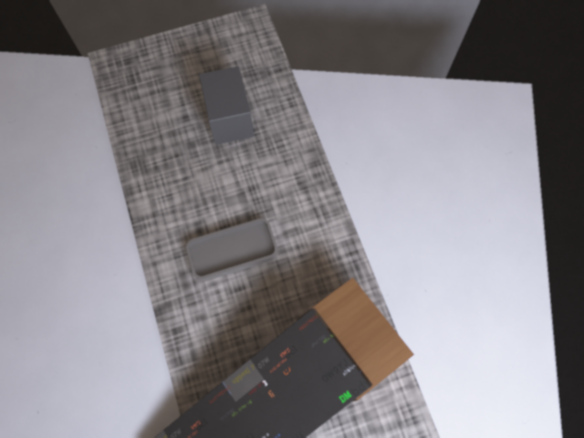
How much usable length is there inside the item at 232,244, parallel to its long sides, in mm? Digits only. 83
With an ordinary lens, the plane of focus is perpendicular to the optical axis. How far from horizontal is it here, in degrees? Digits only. 20
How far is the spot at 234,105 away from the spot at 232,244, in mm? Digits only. 143
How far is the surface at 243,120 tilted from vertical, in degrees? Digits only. 0
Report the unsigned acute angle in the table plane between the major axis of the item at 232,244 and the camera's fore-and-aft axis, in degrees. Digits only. 73
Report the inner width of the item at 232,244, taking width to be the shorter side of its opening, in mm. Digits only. 38
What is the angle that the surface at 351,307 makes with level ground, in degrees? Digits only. 0
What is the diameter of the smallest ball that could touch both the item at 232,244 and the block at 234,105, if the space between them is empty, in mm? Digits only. 100
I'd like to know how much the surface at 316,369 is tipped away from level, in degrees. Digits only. 19
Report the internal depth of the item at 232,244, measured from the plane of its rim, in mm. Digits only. 9
